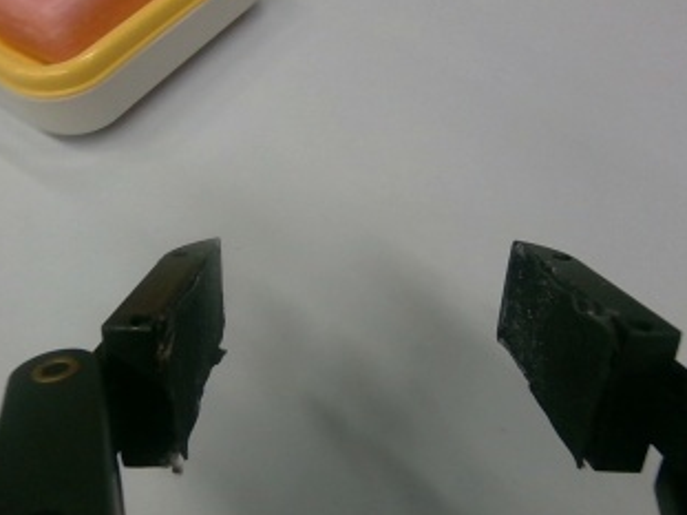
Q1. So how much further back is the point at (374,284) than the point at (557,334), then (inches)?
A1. about 3.5 in

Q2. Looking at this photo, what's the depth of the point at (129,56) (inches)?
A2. about 6.7 in

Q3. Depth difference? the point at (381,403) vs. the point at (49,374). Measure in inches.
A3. about 3.5 in

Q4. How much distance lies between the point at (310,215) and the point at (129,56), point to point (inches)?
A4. about 3.5 in

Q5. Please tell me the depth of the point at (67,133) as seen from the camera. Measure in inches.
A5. about 7.0 in

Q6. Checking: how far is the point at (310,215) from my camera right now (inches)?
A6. about 7.3 in

